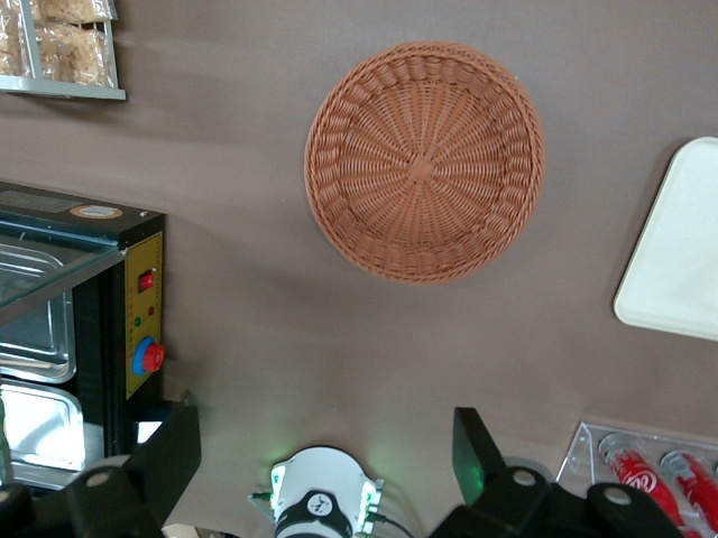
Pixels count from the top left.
which nearer the surface at (394, 373) vs the surface at (597, 146): The surface at (597, 146).
depth reading for the surface at (37, 398): 24.5 inches.
depth reading for the surface at (162, 79): 22.6 inches.
the surface at (177, 204) depth estimate: 24.8 inches.
the surface at (269, 272) camera distance: 25.8 inches.
